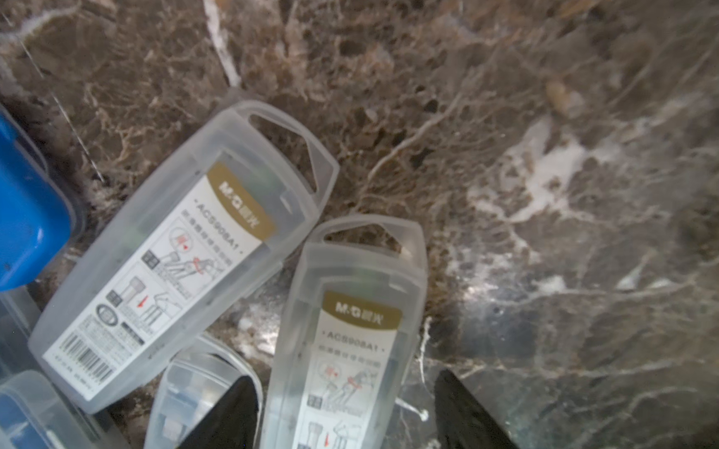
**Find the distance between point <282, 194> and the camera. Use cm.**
7.8 centimetres

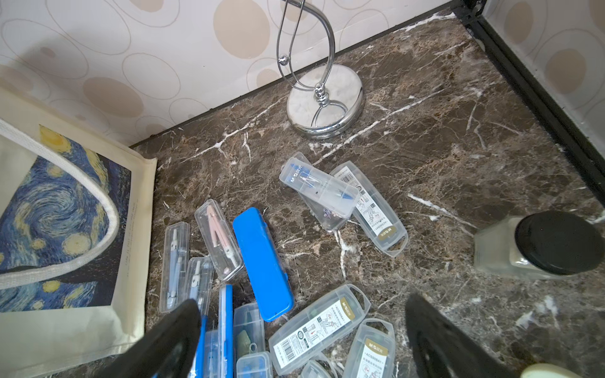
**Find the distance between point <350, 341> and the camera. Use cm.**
26.2 centimetres

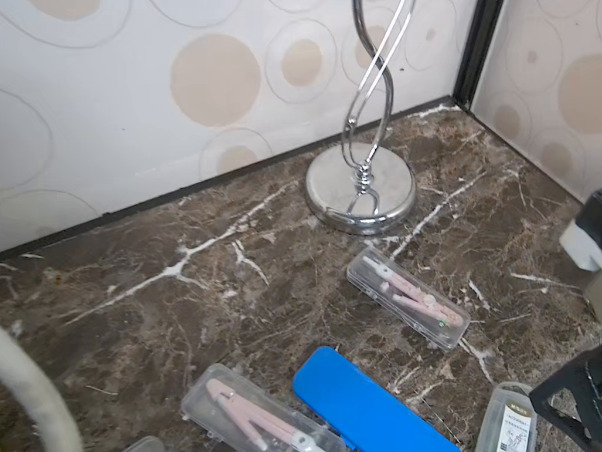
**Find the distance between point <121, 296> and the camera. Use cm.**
43.8 centimetres

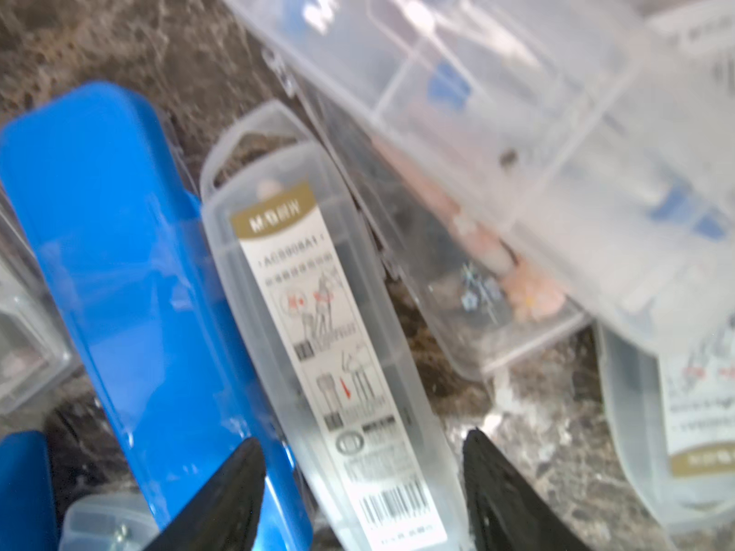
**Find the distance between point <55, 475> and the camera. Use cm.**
12.7 centimetres

